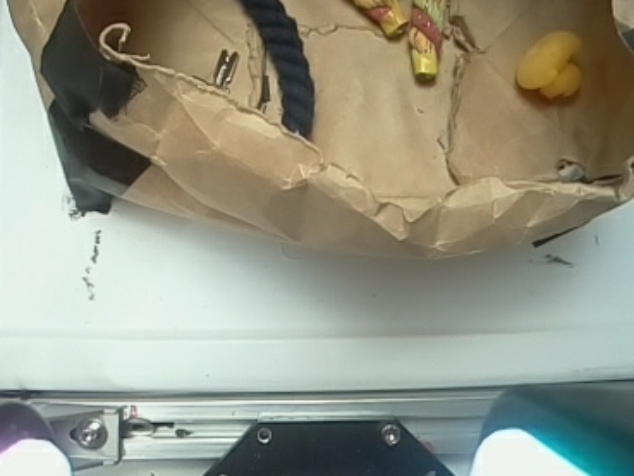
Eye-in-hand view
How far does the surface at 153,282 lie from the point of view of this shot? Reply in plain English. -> I'd say 29.0 centimetres.
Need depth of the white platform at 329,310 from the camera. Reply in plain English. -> It's about 29.6 centimetres away.
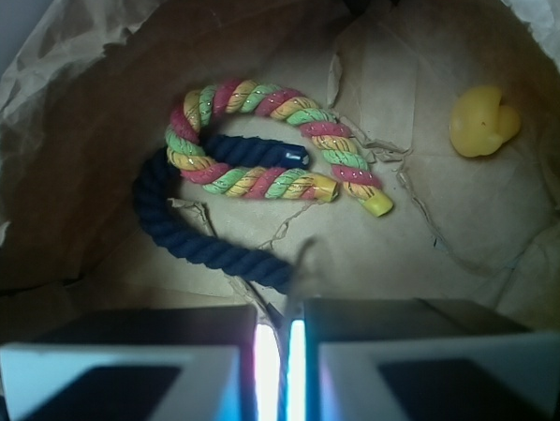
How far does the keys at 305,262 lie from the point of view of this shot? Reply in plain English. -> I'd say 18.2 centimetres.
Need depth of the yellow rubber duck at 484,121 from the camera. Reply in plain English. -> It's about 14.5 centimetres away.
